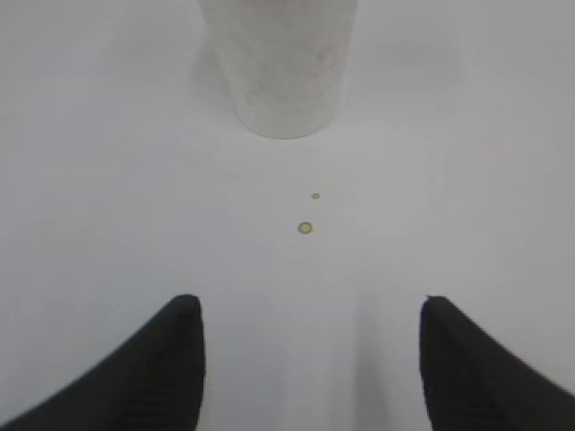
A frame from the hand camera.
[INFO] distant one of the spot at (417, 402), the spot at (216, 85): the spot at (216, 85)
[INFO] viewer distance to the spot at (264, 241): 21 cm
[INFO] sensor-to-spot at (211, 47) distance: 29 cm
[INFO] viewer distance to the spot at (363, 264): 20 cm
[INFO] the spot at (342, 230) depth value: 21 cm
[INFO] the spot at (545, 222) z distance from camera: 21 cm
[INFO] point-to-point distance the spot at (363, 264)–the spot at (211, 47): 16 cm
